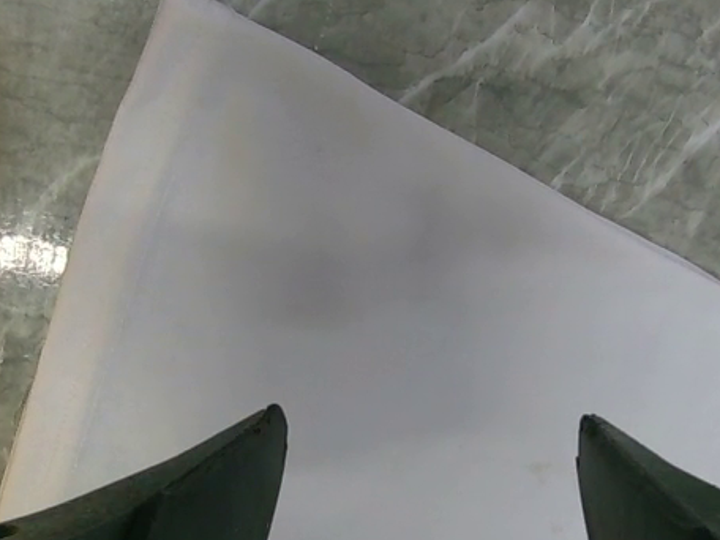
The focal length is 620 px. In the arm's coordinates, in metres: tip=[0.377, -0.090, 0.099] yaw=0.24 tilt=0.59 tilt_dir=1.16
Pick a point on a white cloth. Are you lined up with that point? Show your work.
White cloth: at (292, 245)
Where the gripper would land: (347, 309)
Offset right in the picture ≈ -0.018 m
Offset up in the picture ≈ 0.025 m
Picture right, in the arm's axes = (cos(yaw), sin(yaw)) = (cos(0.24), sin(0.24)) = (0.971, 0.238)
Picture up, in the arm's axes = (-sin(yaw), cos(yaw)) = (-0.238, 0.971)
Move = offset right * picture right + offset up * picture up = -0.018 * (0.971, 0.238) + 0.025 * (-0.238, 0.971) = (-0.023, 0.020) m
Target = tip + move = (0.377, -0.090) + (-0.023, 0.020) = (0.354, -0.070) m
Distance to move = sqrt((-0.023)^2 + 0.020^2) = 0.030 m
Lined up (within 0.02 m)? 0.030 >= 0.02, so no
